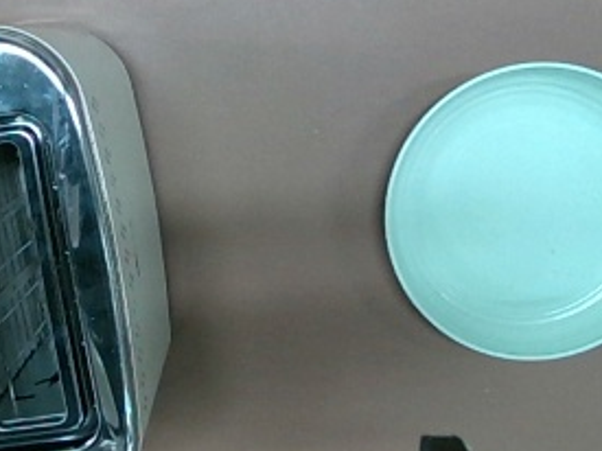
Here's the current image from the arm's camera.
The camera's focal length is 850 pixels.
Are the camera and the point at <388, 31> separated by more than 1300 millimetres? Write 1 for yes and 0 for no.
Answer:
0
Estimate the distance that separates the point at <373, 86> and the point at <388, 31>. Answer in mm.
Answer:
Approximately 38 millimetres
Would you say the point at <16, 233> is behind the point at <174, 434>, depth-wise, from the camera's view? Write 1 for yes and 0 for no.
Answer:
0
